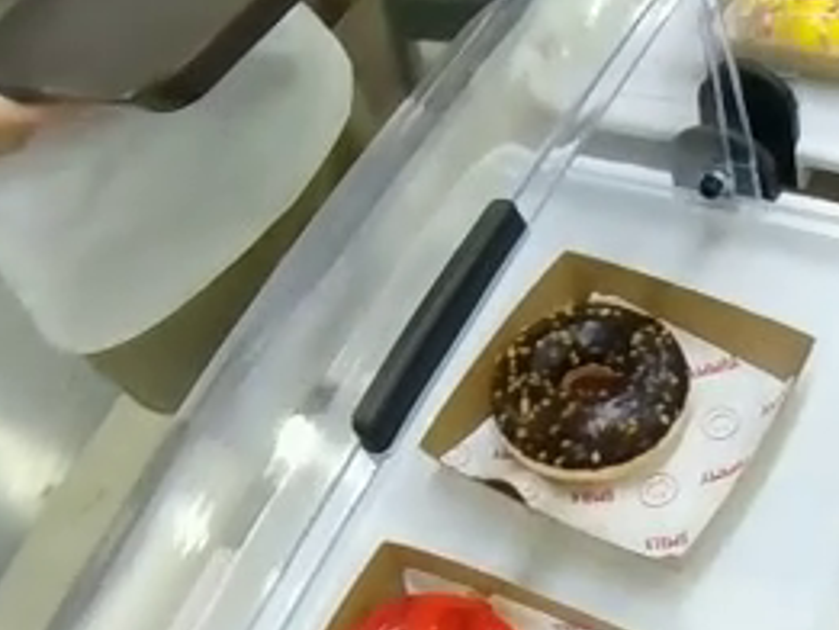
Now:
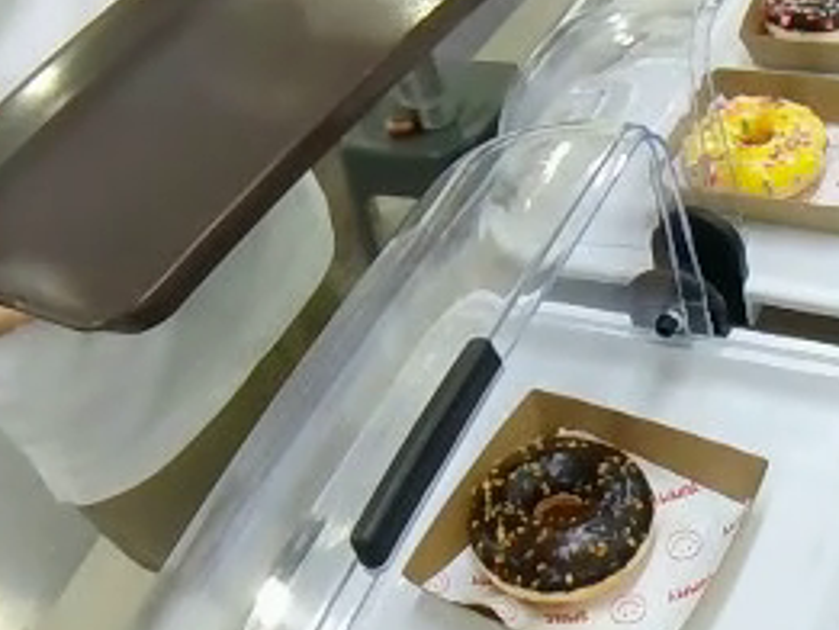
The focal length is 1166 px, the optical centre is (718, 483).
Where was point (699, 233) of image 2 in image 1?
[749, 88]
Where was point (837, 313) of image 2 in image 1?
out of view
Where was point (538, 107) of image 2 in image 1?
out of view
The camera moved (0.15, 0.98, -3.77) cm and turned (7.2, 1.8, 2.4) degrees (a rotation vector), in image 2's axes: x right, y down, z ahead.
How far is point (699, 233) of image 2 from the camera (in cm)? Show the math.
In image 1: (749, 88)
Lens distortion: too large to triangulate
Depth: about 62.4 cm
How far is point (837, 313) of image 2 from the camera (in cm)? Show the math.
In image 1: out of view, so can't triangulate
Depth: about 64.0 cm
